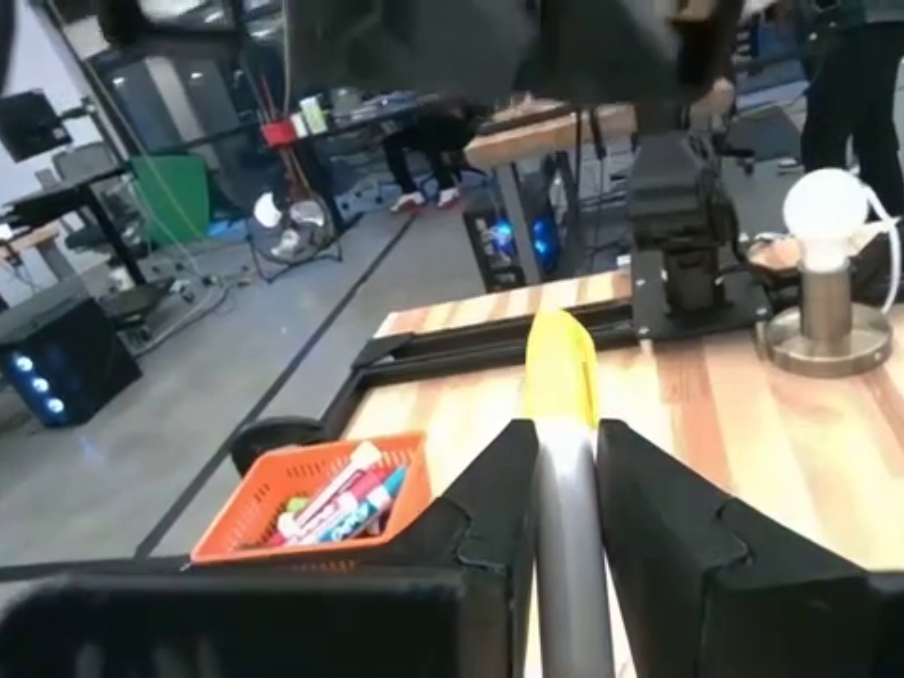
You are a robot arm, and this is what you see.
Taken left-right from the claw, the yellow marker at (x=562, y=364) is located 1 millimeter to the left.
Along where the gripper points, the separation between its tips and the yellow marker at (x=562, y=364) is 11 millimeters.
